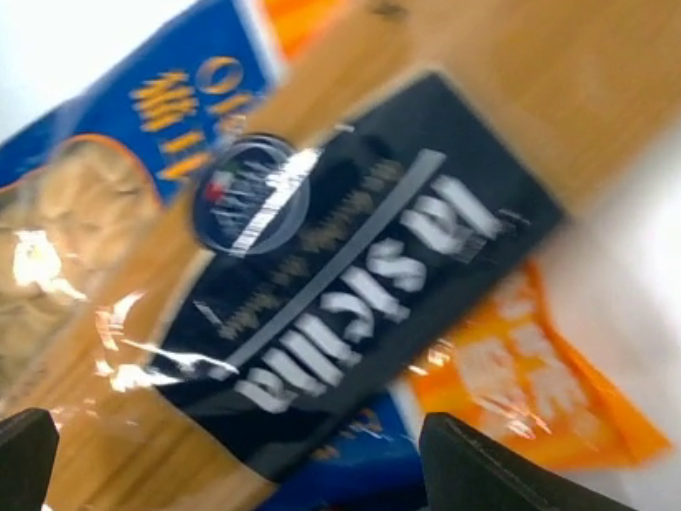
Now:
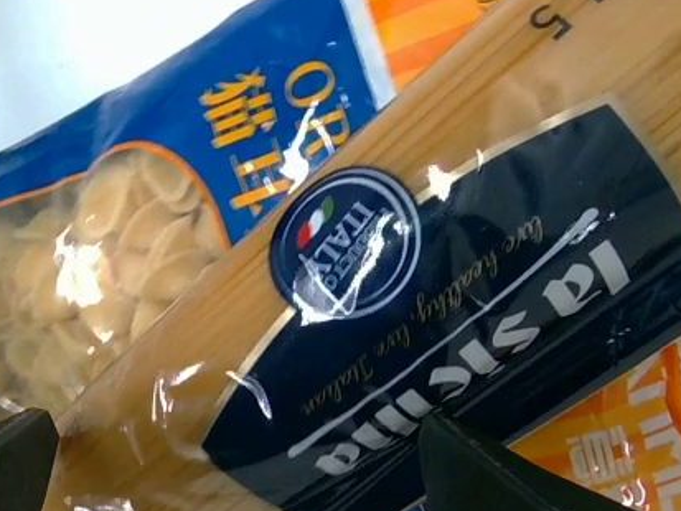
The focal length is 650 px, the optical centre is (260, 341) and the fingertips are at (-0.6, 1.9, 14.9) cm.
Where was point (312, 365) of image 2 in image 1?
[226, 297]
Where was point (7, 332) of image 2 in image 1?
out of view
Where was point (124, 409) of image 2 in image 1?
[77, 353]
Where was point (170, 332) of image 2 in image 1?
[112, 284]
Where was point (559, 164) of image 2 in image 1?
[406, 119]
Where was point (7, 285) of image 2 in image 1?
out of view
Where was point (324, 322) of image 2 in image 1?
[232, 259]
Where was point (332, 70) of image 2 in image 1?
[240, 62]
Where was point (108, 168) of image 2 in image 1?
[62, 160]
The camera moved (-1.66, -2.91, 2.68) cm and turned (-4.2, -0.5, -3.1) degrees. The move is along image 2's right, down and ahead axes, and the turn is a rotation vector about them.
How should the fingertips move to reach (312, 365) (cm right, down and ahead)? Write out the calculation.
Same point in image 1: (226, 297)
Lens distortion: small
With the camera's turn undone = (226, 297) rotated by (4.2, 0.5, 3.1) degrees = (235, 247)
Parallax in y = 247 - 365 = -118 px
Pixels from centre = 247 - 341 = -94 px
Depth = (focal length × move down - pixels from centre × move ahead) / parallax = (650 × (-2.91) - (-94) × 2.68) / (-118) = (-1891.5 - (-251.92)) / (-118) = -1639.58 / (-118) = 13.9 cm
Right of the camera = (x - centre x) × depth / focal length = (312 - 260) × 13.9 / 650 = 1.1 cm
Down from the camera = (y - centre y) × depth / focal length = (365 - 341) × 13.9 / 650 = 0.5 cm
Offset = (right, down, depth) - fingertips = (1.1, 0.5, 13.9) - (-0.6, 1.9, 14.9) = (1.7, -1.4, -1.0) cm
Would closing now pinch that exact spot? maybe
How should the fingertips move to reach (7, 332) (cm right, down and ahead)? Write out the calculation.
Same point in image 1: out of view, so can't triangulate
Depth ≈ 19.3 cm
Right of the camera = (x - centre x) × depth / focal length = (7 - 260) × 19.3 / 650 = -7.5 cm
Down from the camera = (y - centre y) × depth / focal length = (332 - 341) × 19.3 / 650 = -0.3 cm
Offset = (right, down, depth) - fingertips = (-7.5, -0.3, 19.3) - (-0.6, 1.9, 14.9) = (-6.9, -2.2, 4.4) cm
Would closing now pinch that exact spot? no
